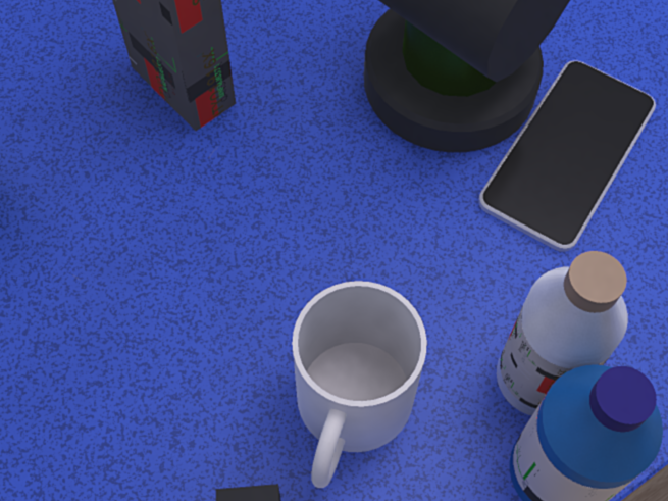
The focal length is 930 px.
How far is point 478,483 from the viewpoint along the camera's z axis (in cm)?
58.1

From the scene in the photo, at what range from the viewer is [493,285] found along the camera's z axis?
0.644 meters

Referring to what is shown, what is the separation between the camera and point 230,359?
61.8cm

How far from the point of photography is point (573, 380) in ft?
1.621

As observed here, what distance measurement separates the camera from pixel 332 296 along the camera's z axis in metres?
0.546

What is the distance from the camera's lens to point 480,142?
68.2 centimetres

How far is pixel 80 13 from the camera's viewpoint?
0.753m

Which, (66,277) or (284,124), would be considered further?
(284,124)

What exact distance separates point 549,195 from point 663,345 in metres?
0.132

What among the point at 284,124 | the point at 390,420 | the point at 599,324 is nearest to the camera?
the point at 599,324

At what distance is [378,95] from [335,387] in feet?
0.718

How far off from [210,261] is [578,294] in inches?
10.83

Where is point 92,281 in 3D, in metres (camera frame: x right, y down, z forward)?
(-0.166, 0.021, 0.644)

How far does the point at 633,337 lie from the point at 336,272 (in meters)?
0.208

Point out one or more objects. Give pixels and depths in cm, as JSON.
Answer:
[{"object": "bottle", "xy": [586, 441], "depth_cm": 47.3}, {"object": "mug", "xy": [356, 364], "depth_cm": 61.2}]

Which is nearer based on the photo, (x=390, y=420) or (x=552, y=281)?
(x=552, y=281)

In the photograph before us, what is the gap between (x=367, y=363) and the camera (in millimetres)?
613

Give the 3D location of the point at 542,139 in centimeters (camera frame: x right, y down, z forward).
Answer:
(15.5, -8.3, 69.1)
